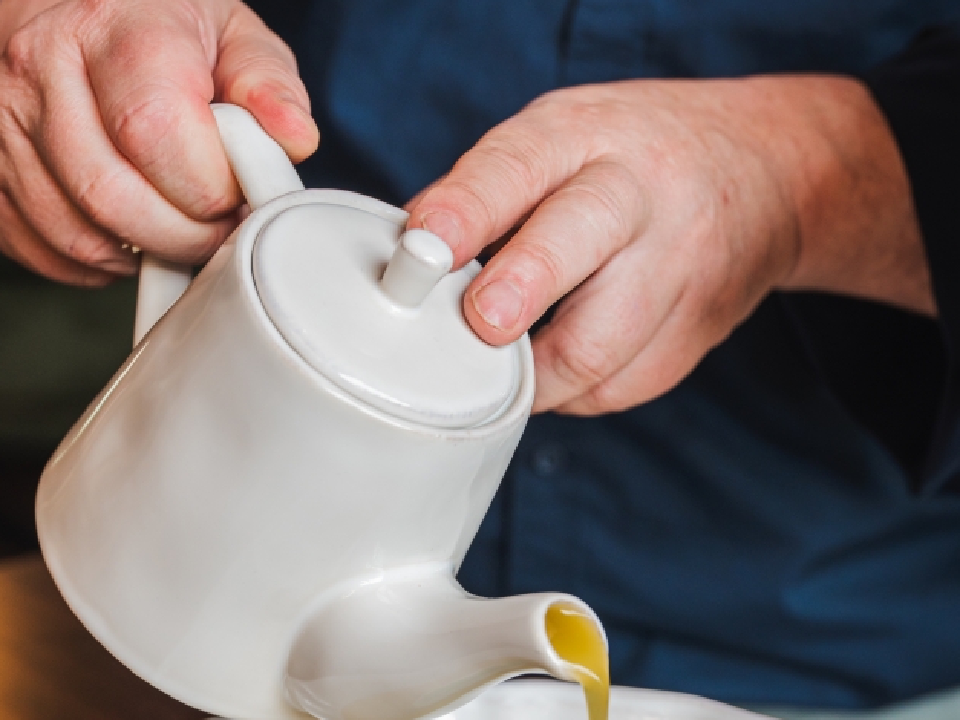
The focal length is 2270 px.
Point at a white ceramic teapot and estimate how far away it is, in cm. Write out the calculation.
Position in the image: (296, 468)
Edge pixels: (250, 115), (296, 717)
Apparent span = sqrt((296 - 250)**2 + (717 - 115)**2) = 604 px
Actual span ~ 14.3 cm
Depth = focal length * actual span / apparent span = 2270 * 14.3 / 604 = 53.7 cm
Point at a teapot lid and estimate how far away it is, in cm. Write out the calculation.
Position in the image: (382, 314)
Edge pixels: (273, 219), (504, 411)
Apparent span = sqrt((504 - 273)**2 + (411 - 219)**2) = 300 px
Actual span ~ 7.0 cm
Depth = focal length * actual span / apparent span = 2270 * 7.0 / 300 = 53.0 cm
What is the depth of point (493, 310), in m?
0.54
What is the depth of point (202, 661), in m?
0.55
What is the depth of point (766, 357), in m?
0.80
